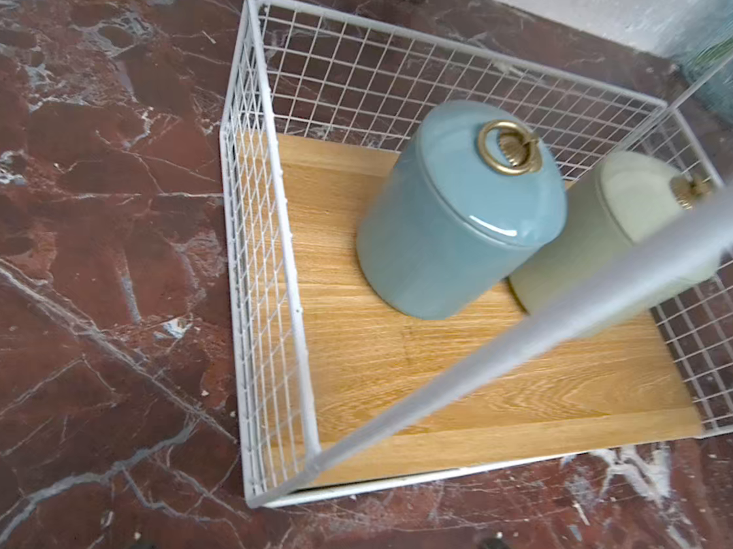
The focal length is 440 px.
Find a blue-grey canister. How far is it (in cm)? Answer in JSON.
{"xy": [470, 207], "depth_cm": 17.4}
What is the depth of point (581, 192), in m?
0.227
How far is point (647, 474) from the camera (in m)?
0.269
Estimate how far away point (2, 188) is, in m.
0.208
